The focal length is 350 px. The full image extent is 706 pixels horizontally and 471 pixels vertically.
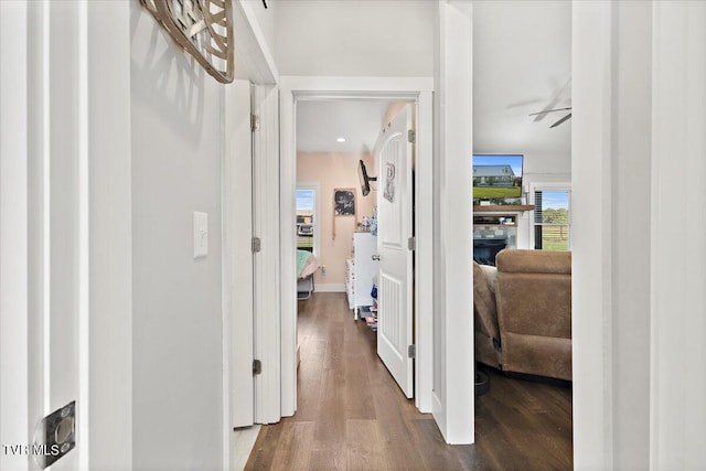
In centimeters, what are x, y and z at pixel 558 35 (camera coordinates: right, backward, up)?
(186, -316, 181)

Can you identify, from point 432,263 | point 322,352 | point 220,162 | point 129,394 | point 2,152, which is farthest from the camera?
point 322,352

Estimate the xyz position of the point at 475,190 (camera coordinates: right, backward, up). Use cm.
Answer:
(196, -556, 72)

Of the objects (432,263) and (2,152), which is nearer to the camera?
(2,152)

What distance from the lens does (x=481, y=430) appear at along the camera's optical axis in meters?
1.89

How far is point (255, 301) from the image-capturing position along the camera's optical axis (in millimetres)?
1959

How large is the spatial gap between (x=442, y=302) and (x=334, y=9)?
1.83m

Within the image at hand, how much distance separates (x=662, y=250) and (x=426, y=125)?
1.61m

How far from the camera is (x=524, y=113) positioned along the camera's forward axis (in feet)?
15.3

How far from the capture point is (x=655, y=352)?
0.66m

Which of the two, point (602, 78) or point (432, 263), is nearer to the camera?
point (602, 78)

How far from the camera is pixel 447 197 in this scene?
5.93ft

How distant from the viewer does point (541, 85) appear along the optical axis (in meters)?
3.96

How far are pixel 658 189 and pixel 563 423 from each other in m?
1.83

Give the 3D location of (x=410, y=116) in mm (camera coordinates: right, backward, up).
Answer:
(375, -2258, 771)

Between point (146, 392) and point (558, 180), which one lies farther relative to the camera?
point (558, 180)

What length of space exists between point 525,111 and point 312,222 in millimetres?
3744

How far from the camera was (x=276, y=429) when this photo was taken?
1.92 m

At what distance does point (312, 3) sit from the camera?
2086 mm

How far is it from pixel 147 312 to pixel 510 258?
2282 mm

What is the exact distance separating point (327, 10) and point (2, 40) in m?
2.14

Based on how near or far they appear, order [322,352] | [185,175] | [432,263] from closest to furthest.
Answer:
[185,175] → [432,263] → [322,352]

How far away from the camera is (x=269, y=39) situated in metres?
1.89
